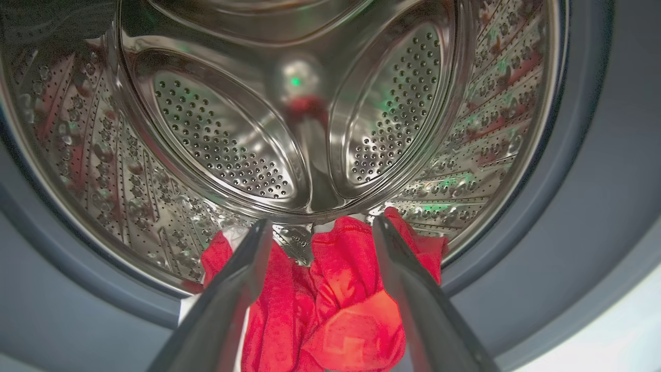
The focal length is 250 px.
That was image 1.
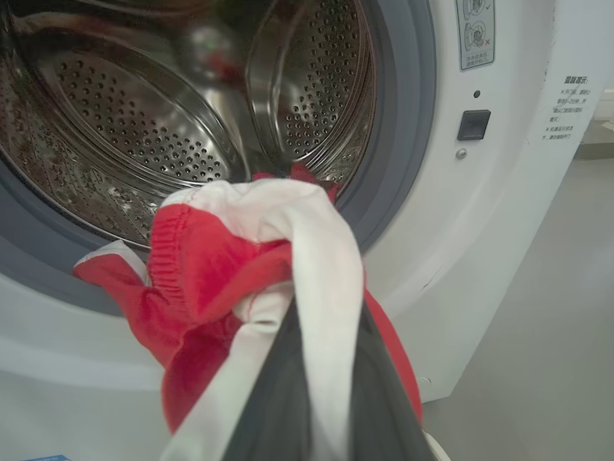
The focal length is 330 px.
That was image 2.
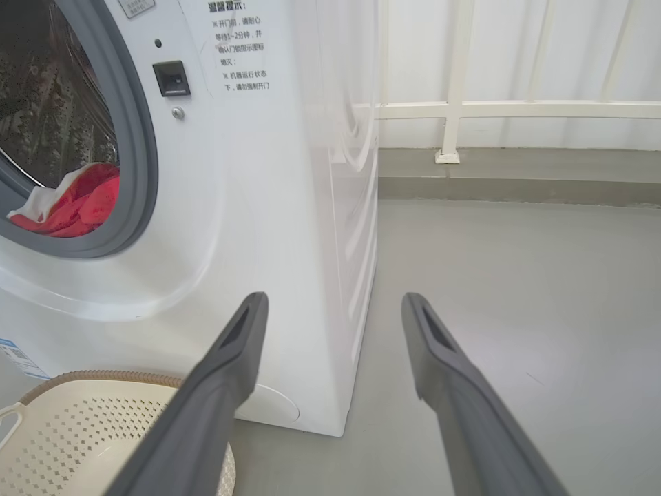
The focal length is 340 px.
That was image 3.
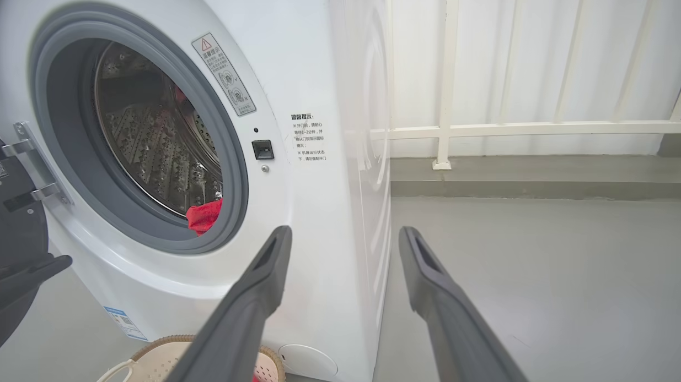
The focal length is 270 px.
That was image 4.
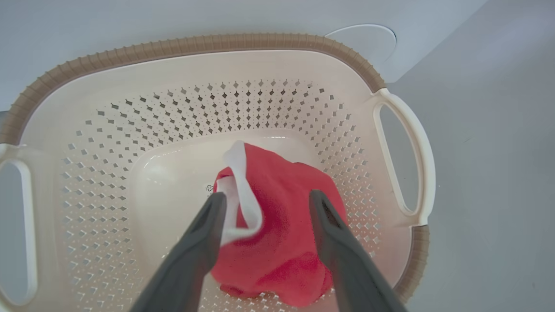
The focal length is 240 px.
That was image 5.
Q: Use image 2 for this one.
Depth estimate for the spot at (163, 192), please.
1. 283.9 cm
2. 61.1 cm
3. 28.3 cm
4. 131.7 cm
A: 2
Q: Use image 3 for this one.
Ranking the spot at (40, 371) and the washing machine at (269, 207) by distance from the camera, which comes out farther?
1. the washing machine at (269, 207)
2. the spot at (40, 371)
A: 2
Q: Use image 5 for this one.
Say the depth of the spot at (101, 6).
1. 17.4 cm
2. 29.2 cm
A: 1
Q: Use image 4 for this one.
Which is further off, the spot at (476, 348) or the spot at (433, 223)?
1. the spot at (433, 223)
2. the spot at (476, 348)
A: 1
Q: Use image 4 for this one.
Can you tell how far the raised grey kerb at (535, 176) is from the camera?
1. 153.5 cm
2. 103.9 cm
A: 2
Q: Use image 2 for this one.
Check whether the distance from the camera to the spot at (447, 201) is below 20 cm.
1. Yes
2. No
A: 2
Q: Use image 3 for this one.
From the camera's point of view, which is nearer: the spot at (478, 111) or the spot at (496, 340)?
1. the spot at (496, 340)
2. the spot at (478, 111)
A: 1
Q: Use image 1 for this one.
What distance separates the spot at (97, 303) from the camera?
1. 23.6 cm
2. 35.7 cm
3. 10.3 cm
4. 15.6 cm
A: 4
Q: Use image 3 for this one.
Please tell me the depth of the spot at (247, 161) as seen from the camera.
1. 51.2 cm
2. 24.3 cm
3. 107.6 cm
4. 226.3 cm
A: 2
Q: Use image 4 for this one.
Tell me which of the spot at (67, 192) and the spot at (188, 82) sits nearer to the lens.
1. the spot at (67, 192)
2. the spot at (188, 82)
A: 2
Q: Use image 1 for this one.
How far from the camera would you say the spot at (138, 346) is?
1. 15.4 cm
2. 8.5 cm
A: 1
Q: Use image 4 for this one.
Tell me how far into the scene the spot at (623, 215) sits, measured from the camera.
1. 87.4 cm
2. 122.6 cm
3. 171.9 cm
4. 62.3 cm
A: 1
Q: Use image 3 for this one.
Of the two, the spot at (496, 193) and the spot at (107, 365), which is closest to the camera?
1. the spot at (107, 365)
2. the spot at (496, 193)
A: 1
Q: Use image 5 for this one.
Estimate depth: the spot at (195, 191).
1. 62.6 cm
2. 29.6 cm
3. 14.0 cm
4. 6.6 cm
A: 2
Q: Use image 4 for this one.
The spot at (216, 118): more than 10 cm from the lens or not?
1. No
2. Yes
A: 2
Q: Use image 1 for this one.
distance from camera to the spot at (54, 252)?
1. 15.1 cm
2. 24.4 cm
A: 1
